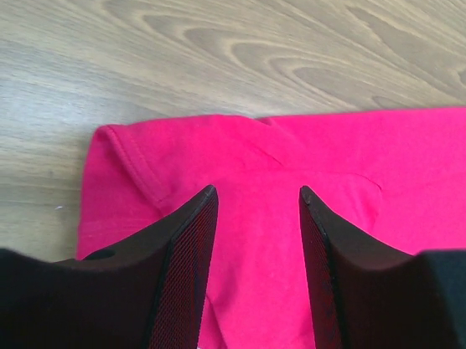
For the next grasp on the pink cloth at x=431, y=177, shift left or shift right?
right
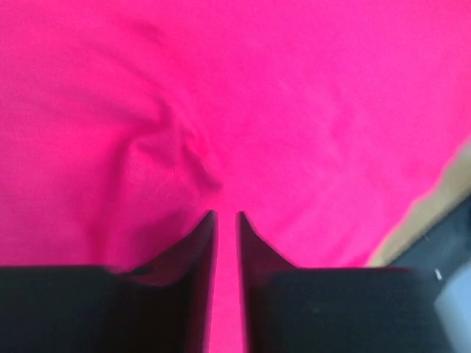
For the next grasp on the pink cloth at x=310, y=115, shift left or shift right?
right
